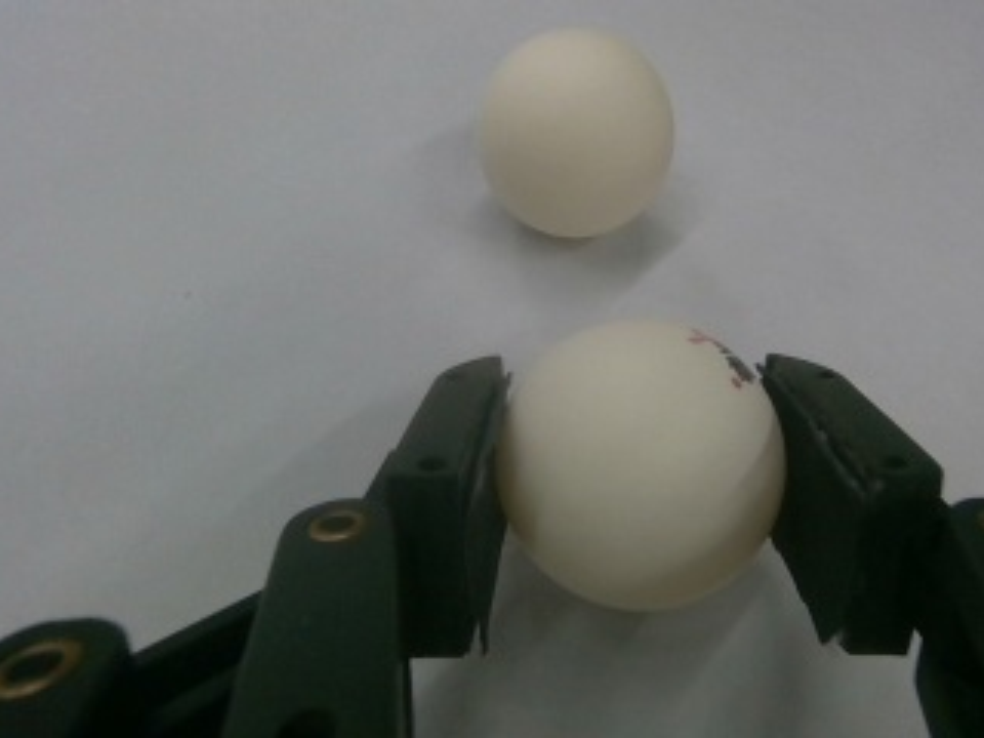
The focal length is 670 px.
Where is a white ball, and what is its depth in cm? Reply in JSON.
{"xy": [638, 450], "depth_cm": 6.6}
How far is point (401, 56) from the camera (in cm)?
17.1
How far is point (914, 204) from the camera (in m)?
0.163
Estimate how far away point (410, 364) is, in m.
0.123
